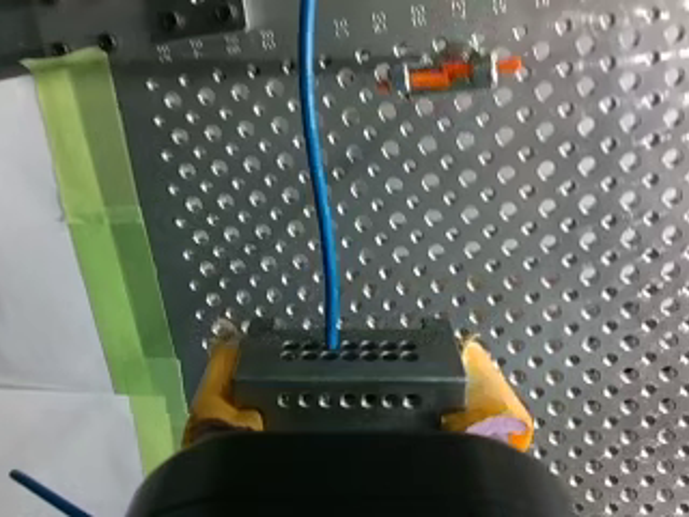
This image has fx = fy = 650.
**Question:** Estimate the camera's range to the grey perforated connector block near column 347, row 362. (in centimetres) A rough figure will do. Answer in a sentence.
**Answer:** The z-distance from the camera to the grey perforated connector block near column 347, row 362 is 12 centimeters.

**Question:** Estimate the camera's range to the spot at column 535, row 410. (in centimetres) A rough figure will do. Answer in a sentence.
**Answer:** The z-distance from the camera to the spot at column 535, row 410 is 38 centimeters.

**Question:** Estimate the camera's range to the spot at column 563, row 311. (in centimetres) A rough figure will do. Answer in a sentence.
**Answer:** The z-distance from the camera to the spot at column 563, row 311 is 36 centimeters.

**Question:** Estimate the camera's range to the spot at column 134, row 263. (in centimetres) A rough figure will do. Answer in a sentence.
**Answer:** The z-distance from the camera to the spot at column 134, row 263 is 40 centimeters.

